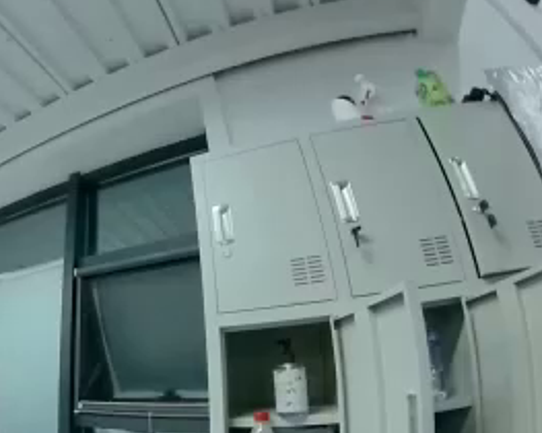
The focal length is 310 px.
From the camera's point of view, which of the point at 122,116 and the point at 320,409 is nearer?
the point at 320,409

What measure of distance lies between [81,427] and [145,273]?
93.1cm

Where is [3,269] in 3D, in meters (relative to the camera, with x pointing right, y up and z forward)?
(-1.891, -0.303, 1.660)

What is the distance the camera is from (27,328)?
1376 mm

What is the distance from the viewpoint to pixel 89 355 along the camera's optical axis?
135.9cm

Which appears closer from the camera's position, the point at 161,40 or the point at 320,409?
the point at 320,409

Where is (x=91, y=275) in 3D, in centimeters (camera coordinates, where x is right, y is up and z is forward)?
(-97.0, -30.3, 151.0)

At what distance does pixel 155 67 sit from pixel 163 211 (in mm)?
817

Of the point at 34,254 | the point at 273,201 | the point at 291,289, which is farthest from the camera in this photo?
the point at 34,254

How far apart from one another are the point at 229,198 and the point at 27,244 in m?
1.83

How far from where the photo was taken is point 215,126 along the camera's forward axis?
1.48m

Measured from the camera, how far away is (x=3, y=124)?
1562mm

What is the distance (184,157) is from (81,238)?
80.1 cm

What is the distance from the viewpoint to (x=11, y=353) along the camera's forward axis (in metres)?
1.30

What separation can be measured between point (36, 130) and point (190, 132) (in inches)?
38.15

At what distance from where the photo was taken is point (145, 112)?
5.252ft

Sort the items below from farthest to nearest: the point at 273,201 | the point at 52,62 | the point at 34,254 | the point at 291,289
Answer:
1. the point at 34,254
2. the point at 52,62
3. the point at 273,201
4. the point at 291,289

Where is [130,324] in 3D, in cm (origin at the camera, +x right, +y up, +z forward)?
(-72.7, -57.9, 149.8)

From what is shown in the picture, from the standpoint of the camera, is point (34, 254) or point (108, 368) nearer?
point (108, 368)

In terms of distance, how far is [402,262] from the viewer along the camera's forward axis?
2.349 ft

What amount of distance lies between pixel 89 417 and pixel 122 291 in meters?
0.72

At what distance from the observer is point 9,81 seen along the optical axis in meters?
1.36

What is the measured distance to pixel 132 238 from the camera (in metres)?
1.74
